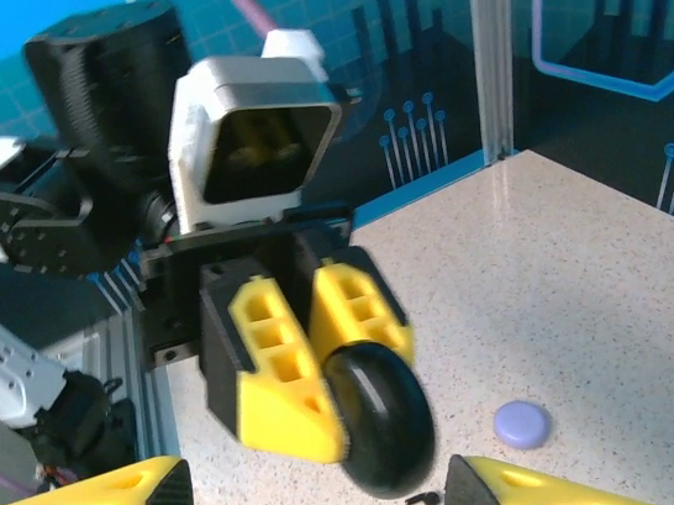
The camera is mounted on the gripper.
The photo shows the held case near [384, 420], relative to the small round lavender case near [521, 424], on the left.
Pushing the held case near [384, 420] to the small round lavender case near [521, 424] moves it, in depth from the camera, farther
